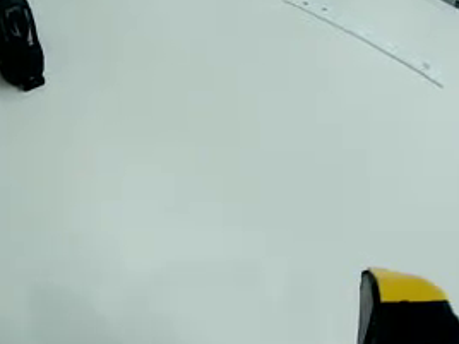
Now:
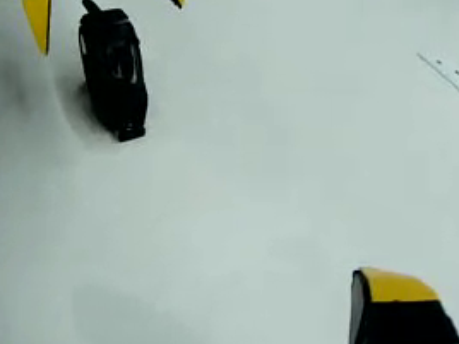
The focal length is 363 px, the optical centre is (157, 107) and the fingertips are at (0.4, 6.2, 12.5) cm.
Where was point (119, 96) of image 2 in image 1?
[19, 56]
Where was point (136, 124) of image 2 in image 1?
[37, 75]
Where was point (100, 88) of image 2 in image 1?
[2, 51]
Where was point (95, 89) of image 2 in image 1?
out of view
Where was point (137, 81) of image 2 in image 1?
[33, 40]
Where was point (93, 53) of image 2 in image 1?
out of view
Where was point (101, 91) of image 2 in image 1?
[4, 54]
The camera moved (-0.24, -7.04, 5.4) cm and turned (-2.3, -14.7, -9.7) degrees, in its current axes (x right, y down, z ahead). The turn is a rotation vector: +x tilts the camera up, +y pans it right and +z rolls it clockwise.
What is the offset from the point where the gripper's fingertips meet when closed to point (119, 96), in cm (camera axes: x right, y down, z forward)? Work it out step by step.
In image 1: (19, 56)
Lens distortion: too large to triangulate
Estimated depth ≈ 29.5 cm
Right of the camera = (x - centre x) · depth / focal length = (119 - 157) · 29.5 / 363 = -3.1 cm
Down from the camera = (y - centre y) · depth / focal length = (96 - 107) · 29.5 / 363 = -0.9 cm
From the fingertips = (right, down, depth) - fingertips = (-3.1, -0.9, 29.5) - (0.4, 6.2, 12.5) = (-3.5, -7.1, 17.0) cm
Between the fingers? no
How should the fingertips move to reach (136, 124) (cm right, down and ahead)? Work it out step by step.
In image 1: (37, 75)
Lens distortion: small
Without the rotation = (37, 75) rotated by (2.3, 14.7, 9.7) degrees = (141, 51)
Parallax in y = 51 - 124 = -73 px
Pixels from centre = 51 - 107 = -56 px
Depth = (focal length · move down - pixels from centre · move ahead) / parallax = (363 · (-7.04) - (-56) · 5.4) / (-73) = (-2555.52 - (-302.4)) / (-73) = -2253.12 / (-73) = 30.9 cm
Right of the camera = (x - centre x) · depth / focal length = (136 - 157) · 30.9 / 363 = -1.8 cm
Down from the camera = (y - centre y) · depth / focal length = (124 - 107) · 30.9 / 363 = 1.4 cm
From the fingertips = (right, down, depth) - fingertips = (-1.8, 1.4, 30.9) - (0.4, 6.2, 12.5) = (-2.2, -4.8, 18.4) cm
Between the fingers? no
